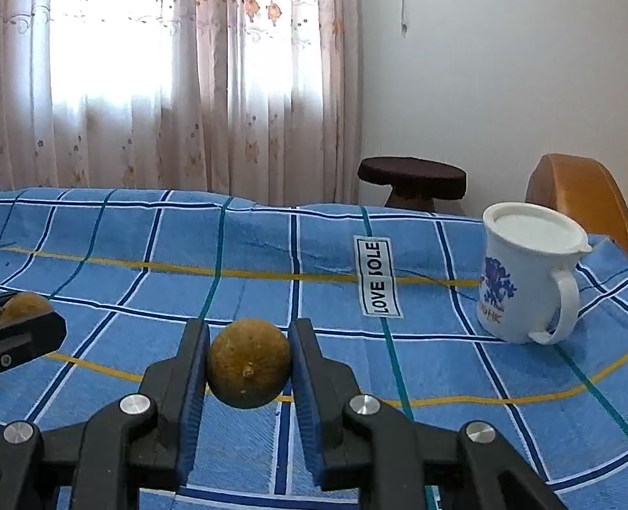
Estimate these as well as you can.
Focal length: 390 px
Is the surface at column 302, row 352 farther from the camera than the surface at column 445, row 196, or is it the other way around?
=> the surface at column 445, row 196
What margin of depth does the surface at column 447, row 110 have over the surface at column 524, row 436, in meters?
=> 1.992 m
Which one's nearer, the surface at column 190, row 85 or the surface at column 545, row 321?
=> the surface at column 545, row 321
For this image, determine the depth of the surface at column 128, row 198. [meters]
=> 0.420 m
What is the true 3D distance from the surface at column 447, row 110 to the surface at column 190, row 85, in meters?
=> 1.597 m
